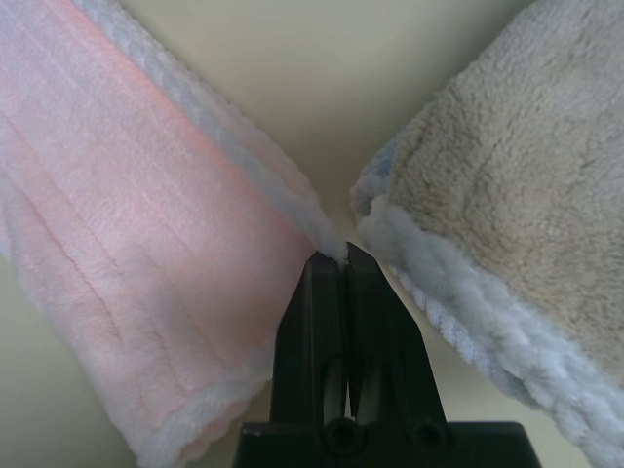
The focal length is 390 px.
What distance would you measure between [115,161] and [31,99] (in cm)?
5.9

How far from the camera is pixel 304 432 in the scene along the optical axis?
0.063 meters

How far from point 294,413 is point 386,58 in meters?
0.196

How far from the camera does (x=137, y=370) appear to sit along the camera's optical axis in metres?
0.134

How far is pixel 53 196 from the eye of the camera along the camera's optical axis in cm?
15.6

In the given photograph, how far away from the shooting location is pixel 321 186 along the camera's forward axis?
18.2 centimetres

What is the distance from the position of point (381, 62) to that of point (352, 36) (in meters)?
0.024

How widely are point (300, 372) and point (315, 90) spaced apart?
0.528 feet

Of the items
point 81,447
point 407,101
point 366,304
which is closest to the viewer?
point 366,304

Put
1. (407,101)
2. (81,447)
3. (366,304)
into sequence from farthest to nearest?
(407,101)
(81,447)
(366,304)

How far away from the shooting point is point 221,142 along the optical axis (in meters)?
0.162

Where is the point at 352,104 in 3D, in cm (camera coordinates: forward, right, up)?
(20.0, 2.5, 6.7)

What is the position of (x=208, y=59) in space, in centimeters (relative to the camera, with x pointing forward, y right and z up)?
(20.9, -5.3, 9.5)

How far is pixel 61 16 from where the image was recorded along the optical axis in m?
0.197

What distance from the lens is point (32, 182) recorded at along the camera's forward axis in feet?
0.529

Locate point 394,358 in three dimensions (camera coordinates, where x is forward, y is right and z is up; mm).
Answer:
(81, 19, -26)

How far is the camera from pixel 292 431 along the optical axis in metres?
0.063

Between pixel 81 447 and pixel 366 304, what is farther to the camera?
pixel 81 447

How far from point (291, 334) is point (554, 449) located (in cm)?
12.4

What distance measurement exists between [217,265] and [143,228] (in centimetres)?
3.4

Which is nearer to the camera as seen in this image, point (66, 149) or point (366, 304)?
point (366, 304)

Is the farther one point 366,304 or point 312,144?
point 312,144

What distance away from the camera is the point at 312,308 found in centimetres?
9.5
